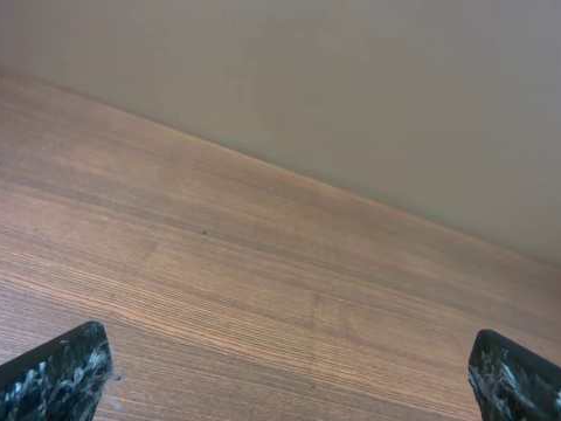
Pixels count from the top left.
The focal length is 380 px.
Query: How far off is the spot at pixel (113,282) from whoever took this picture?
Result: 314 millimetres
Query: quick check: the spot at pixel (471,195) or the spot at pixel (96,343) closer to cam?
Result: the spot at pixel (96,343)
Query: Compare the depth of the spot at pixel (418,157) and the spot at pixel (75,397); which is closer to the camera?
Result: the spot at pixel (75,397)
Query: Distance from the spot at pixel (307,142) to the spot at pixel (471,195)?
Result: 298 millimetres
